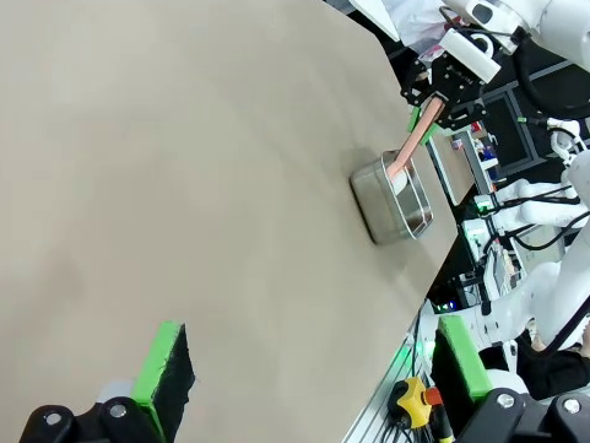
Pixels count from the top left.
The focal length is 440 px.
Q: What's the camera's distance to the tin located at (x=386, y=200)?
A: About 56.4 cm
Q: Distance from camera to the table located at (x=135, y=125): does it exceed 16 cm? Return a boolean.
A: True
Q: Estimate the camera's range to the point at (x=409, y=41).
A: About 195.2 cm
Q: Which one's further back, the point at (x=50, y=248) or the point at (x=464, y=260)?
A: The point at (x=464, y=260)
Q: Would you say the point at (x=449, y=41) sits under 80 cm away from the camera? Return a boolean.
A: True
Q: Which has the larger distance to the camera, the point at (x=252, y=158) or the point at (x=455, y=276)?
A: The point at (x=455, y=276)
